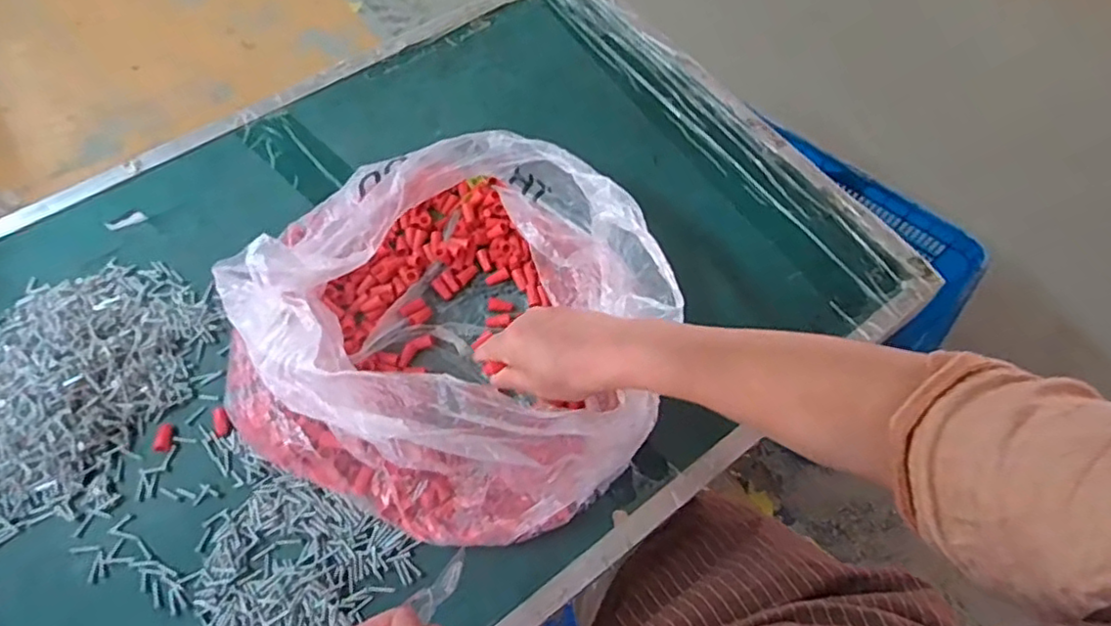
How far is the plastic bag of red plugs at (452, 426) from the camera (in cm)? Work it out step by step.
Opposite edges: (222, 308), (684, 308)
Physical size ~ 38.5 cm
Apparent size = 684 - 222 = 462 px
Focal length ~ 630 px
Distance from the camera = focal length * physical size / apparent size = 630 * 38.5 / 462 = 52.5 cm
